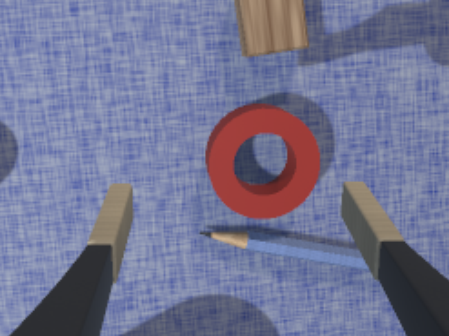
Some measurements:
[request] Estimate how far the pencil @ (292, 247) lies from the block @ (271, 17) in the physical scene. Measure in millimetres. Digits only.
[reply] 122
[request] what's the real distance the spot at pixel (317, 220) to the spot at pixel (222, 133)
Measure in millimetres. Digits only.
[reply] 79
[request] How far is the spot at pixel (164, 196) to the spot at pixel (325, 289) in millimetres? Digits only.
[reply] 106
